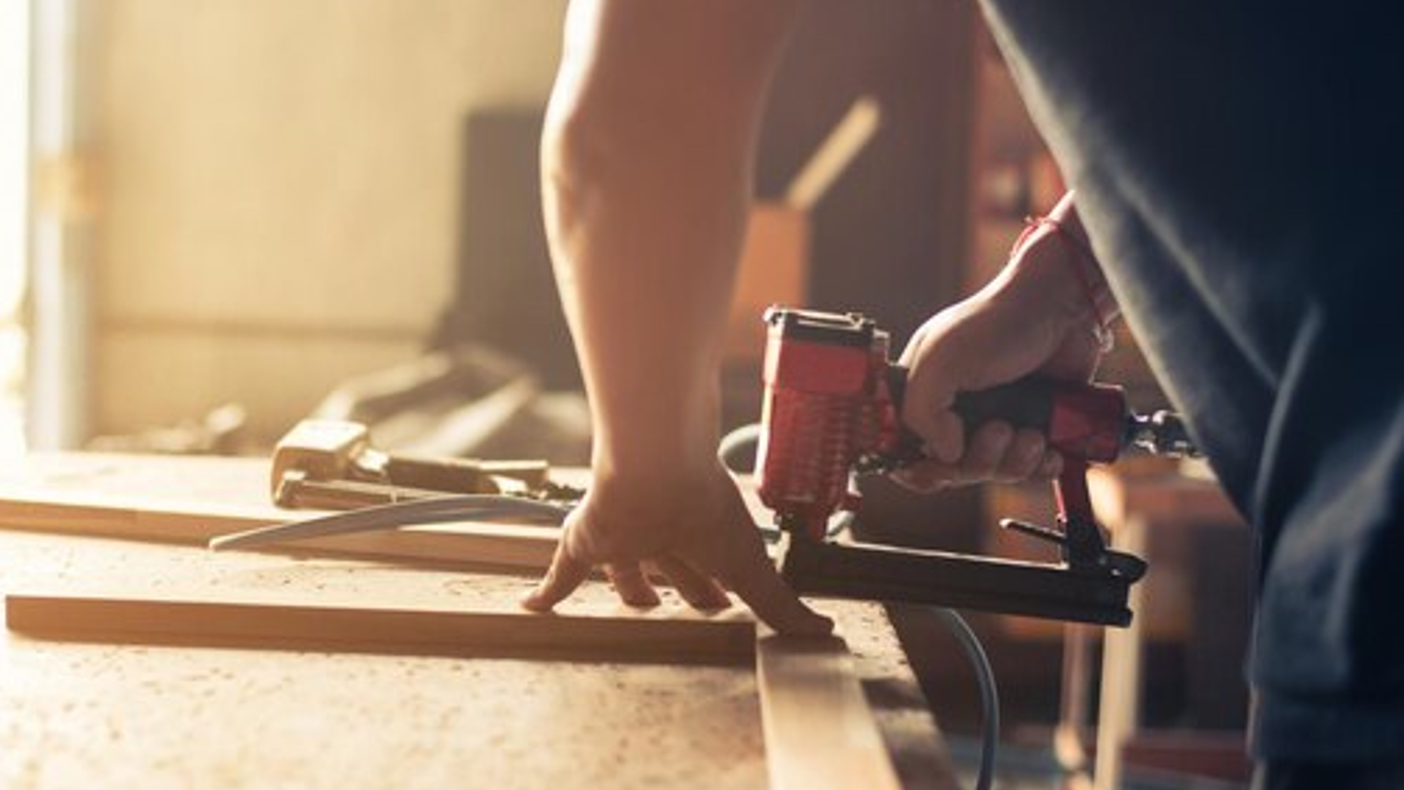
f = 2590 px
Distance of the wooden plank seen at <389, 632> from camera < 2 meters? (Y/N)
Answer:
Y.
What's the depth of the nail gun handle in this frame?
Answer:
The nail gun handle appears at a camera distance of 1.53 meters.
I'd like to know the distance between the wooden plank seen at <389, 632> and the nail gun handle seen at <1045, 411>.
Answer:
The estimated distance from the nail gun handle seen at <1045, 411> to the wooden plank seen at <389, 632> is 0.41 meters.
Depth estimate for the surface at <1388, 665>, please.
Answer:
Seen from the camera, the surface at <1388, 665> lies at a depth of 1.19 meters.
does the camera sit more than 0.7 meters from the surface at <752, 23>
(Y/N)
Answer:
Y.
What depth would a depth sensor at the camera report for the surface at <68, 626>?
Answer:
The depth of the surface at <68, 626> is 1.42 meters.
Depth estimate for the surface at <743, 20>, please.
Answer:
From where the picture was taken, the surface at <743, 20> is about 1.29 meters away.
